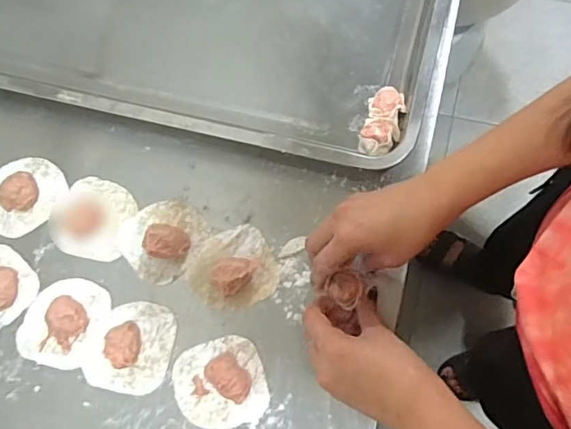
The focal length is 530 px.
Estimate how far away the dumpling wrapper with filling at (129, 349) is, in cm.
47.1
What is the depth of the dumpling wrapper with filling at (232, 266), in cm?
48.7
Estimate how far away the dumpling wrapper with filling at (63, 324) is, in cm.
48.1
